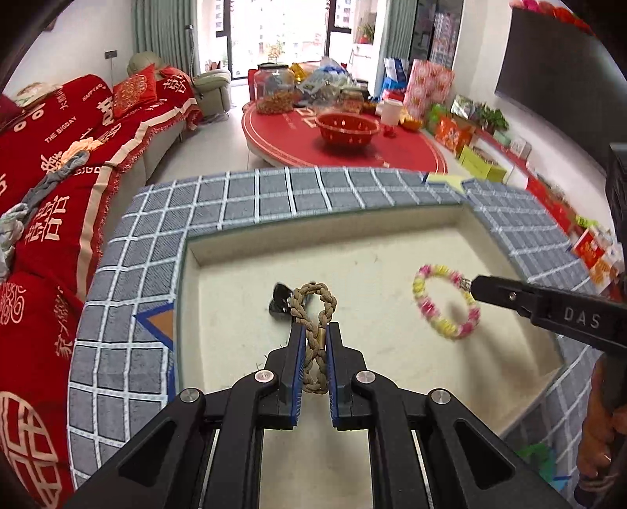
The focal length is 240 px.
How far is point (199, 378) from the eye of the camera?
135 mm

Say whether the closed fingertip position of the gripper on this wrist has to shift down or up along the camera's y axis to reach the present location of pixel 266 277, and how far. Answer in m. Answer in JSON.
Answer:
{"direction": "up", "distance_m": 0.027}

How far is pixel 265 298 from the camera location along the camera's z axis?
18.2 cm

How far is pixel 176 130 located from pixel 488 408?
195.3 centimetres

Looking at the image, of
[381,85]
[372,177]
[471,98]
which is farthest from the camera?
[381,85]

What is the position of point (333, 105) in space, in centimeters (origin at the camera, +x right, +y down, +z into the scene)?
(6.9, -66.3, 82.7)

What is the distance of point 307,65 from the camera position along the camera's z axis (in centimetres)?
100.4

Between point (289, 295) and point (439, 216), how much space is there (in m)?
0.183

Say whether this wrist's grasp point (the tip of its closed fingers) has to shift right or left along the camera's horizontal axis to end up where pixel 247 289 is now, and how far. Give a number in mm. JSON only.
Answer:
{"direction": "left", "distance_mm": 54}

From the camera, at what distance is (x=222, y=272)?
0.637ft

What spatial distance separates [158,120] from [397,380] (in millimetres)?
1566

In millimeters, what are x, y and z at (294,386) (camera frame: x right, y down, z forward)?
(-7, 39, 72)

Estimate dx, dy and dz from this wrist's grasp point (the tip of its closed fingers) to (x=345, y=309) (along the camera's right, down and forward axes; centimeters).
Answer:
(2.2, -0.3, 4.8)

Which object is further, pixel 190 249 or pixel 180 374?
pixel 190 249

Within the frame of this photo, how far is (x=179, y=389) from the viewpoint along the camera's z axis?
4.15 inches

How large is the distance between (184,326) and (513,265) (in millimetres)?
288

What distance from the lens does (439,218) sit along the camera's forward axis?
0.235 metres

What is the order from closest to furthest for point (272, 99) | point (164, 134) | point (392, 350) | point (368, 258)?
point (392, 350) < point (368, 258) < point (272, 99) < point (164, 134)

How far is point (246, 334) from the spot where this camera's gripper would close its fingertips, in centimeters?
6.0

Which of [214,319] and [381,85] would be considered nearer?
[214,319]

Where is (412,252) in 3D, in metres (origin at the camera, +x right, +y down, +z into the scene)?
(0.092, -0.015, 0.219)

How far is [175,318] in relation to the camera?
13.2cm

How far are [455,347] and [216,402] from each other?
6.80 inches

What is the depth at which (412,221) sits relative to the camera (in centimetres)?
22.8

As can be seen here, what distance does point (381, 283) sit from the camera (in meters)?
0.195

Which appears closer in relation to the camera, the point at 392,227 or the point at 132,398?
the point at 132,398

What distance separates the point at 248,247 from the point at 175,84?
75.15 inches
